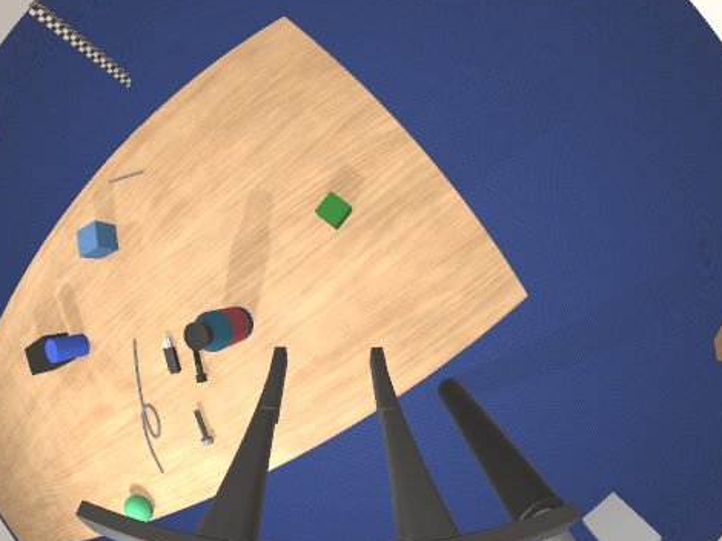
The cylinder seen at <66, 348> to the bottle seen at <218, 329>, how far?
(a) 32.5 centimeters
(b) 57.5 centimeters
(a)
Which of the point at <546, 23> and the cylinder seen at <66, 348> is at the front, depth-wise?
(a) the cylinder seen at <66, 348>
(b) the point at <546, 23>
(a)
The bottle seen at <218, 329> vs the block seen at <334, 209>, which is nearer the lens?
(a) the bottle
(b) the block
(a)
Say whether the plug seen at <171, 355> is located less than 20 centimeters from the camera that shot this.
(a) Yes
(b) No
(b)
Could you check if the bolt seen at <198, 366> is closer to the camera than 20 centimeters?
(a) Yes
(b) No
(b)
